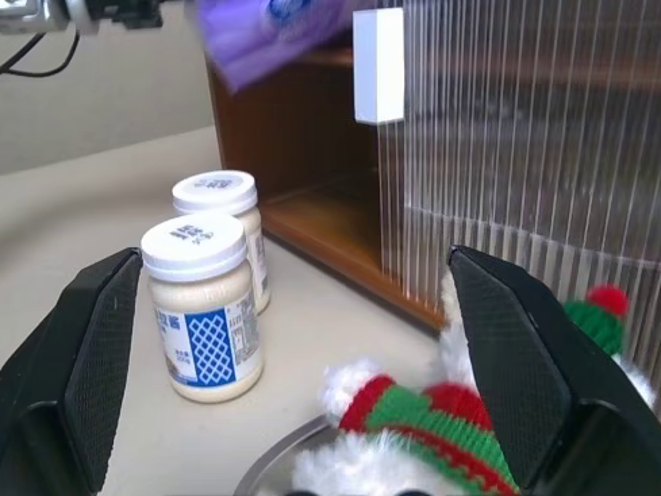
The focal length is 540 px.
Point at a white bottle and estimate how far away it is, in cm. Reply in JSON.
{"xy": [195, 254], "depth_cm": 27.1}
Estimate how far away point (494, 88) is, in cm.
24.3
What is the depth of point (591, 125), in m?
0.212
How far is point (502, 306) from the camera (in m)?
0.087
